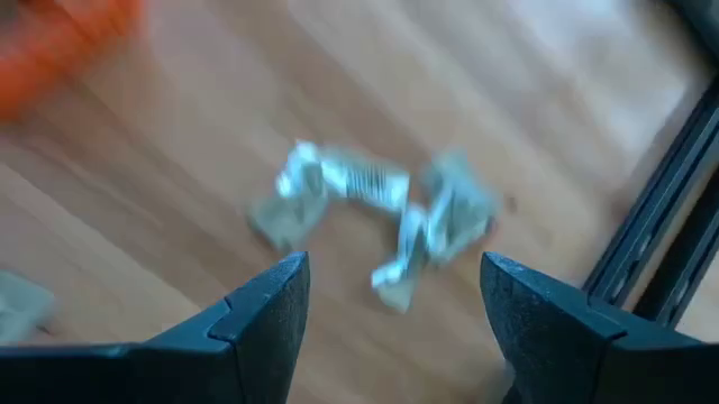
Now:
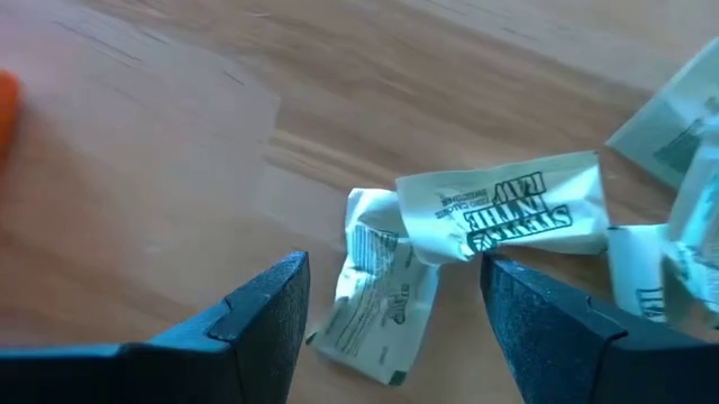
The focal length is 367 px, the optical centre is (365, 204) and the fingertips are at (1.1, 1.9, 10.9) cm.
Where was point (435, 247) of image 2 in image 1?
[333, 186]
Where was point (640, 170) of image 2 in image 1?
[422, 185]
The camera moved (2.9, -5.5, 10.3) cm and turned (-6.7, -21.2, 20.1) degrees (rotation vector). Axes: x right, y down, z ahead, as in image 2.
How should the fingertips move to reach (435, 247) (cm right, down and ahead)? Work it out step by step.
Match in image 1: (333, 186)
Lens distortion: small
Without the rotation = (333, 186) rotated by (6.7, 21.2, -20.1) degrees = (457, 130)
Parallax in y = 130 - 247 = -117 px
Pixels from centre = 130 - 204 = -74 px
Depth = (focal length × move down - pixels from centre × move ahead) / parallax = (367 × (-5.5) - (-74) × 10.3) / (-117) = (-2018.5 - (-762.2)) / (-117) = -1256.3 / (-117) = 10.7 cm
Right of the camera = (x - centre x) × depth / focal length = (435 - 365) × 10.7 / 367 = 2.0 cm
Down from the camera = (y - centre y) × depth / focal length = (247 - 204) × 10.7 / 367 = 1.3 cm
Offset = (right, down, depth) - fingertips = (2.0, 1.3, 10.7) - (1.1, 1.9, 10.9) = (0.9, -0.6, -0.2) cm
Would closing now pinch that exact spot? yes
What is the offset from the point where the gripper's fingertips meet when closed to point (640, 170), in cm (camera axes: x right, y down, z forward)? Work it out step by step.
Match in image 1: (422, 185)
Lens distortion: small
Without the rotation = (422, 185) rotated by (6.7, 21.2, -20.1) degrees = (556, 89)
Parallax in x = 556 - 640 = -84 px
Pixels from centre = 556 - 365 = 191 px
Depth = (focal length × move right - pixels from centre × move ahead) / parallax = (367 × 2.9 - 191 × 10.3) / (-84) = (1064.3 - 1967.3) / (-84) = -903 / (-84) = 10.8 cm
Right of the camera = (x - centre x) × depth / focal length = (640 - 365) × 10.8 / 367 = 8.1 cm
Down from the camera = (y - centre y) × depth / focal length = (170 - 204) × 10.8 / 367 = -1.0 cm
Offset = (right, down, depth) - fingertips = (8.1, -1.0, 10.8) - (1.1, 1.9, 10.9) = (7.0, -2.9, -0.1) cm
Would closing now pinch that exact spot? no
